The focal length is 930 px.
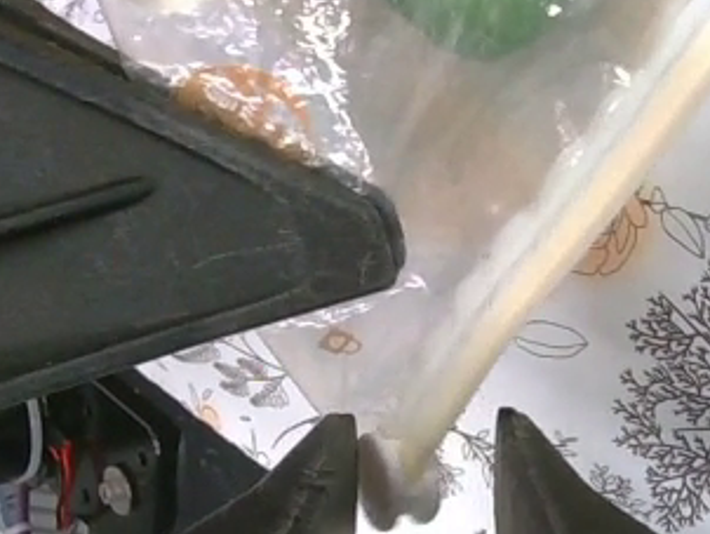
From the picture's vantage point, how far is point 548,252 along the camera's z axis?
13.0 centimetres

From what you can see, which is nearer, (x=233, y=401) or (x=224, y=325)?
(x=224, y=325)

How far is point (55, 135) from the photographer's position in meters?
0.133

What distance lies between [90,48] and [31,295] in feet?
0.125

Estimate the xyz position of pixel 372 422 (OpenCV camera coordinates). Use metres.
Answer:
(0.003, 0.024, 0.143)

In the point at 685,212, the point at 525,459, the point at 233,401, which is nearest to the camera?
the point at 525,459

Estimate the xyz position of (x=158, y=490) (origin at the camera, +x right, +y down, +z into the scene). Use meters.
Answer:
(-0.071, 0.082, 0.340)

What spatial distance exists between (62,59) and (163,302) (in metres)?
0.036

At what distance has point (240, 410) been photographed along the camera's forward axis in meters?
0.299

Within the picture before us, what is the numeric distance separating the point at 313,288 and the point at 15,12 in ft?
0.197

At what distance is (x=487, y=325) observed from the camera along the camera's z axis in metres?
0.131

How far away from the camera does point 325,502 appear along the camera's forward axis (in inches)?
4.16

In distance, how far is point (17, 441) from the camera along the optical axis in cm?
37.9

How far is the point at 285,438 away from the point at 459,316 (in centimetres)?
16.2

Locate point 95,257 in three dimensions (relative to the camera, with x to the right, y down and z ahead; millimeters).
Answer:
(-37, -1, 136)

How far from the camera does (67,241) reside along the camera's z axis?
136mm

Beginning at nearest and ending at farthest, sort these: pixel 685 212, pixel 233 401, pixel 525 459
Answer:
pixel 525 459 < pixel 685 212 < pixel 233 401

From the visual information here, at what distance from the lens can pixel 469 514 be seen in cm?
23.1

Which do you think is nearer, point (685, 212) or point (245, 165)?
point (245, 165)

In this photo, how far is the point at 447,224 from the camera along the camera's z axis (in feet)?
0.449

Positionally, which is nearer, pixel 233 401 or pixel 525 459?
pixel 525 459

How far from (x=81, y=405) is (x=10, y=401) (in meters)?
0.249
